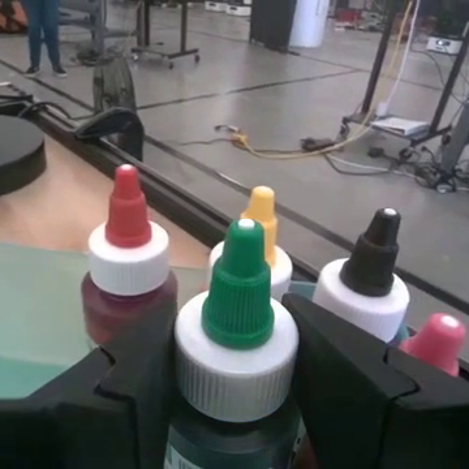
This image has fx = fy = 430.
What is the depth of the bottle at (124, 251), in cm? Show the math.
Physical size ≈ 2.6 cm
Opposite edges: (88, 259), (166, 244)
Size in the image = √((166 - 88)² + (259 - 244)²) = 79 px
Distance from the camera = focal length · physical size / size in the image = 430 · 2.6 / 79 = 14.2 cm
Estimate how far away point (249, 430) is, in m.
0.088
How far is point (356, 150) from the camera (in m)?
2.706
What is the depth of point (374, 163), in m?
2.553
